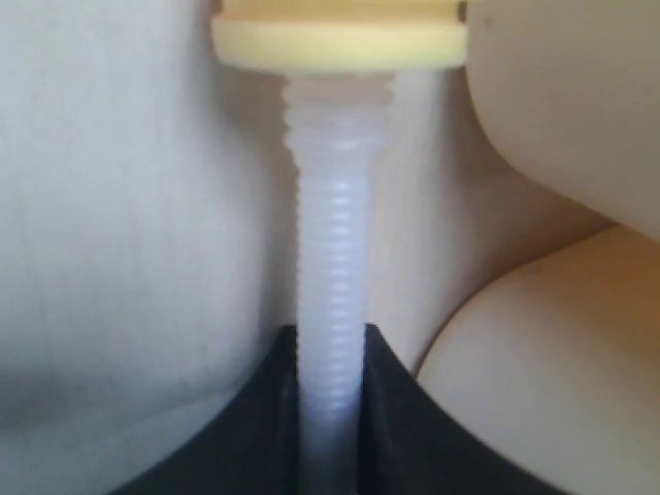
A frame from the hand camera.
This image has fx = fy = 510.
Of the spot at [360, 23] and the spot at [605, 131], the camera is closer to the spot at [360, 23].
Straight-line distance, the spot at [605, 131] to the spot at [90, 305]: 9.9 cm.
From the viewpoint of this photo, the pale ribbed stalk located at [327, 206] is 8.3 cm away.
